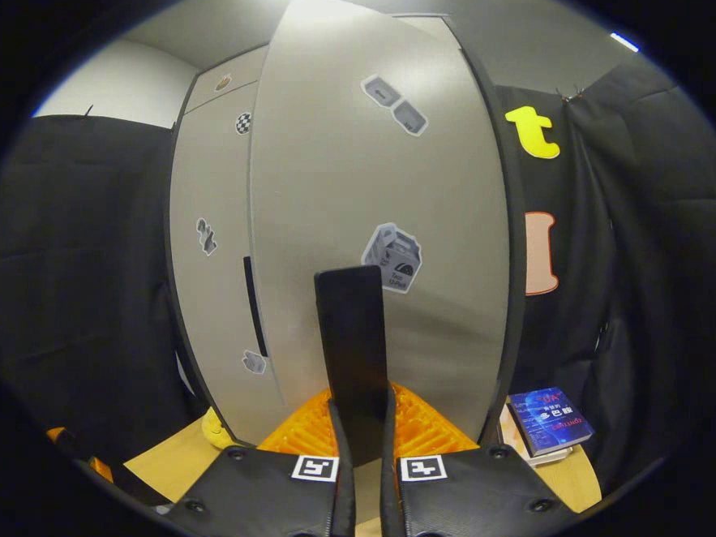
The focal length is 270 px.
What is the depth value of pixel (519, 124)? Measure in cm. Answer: Roughly 30.2cm
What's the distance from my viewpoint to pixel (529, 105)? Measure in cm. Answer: Roughly 28.8cm
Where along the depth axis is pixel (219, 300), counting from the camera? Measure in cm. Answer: Roughly 15.8cm
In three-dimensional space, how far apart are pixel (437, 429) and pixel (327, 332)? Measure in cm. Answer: Roughly 6.7cm
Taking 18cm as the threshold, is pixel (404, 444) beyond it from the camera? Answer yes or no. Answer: No
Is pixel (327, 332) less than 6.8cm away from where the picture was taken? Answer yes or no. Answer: No
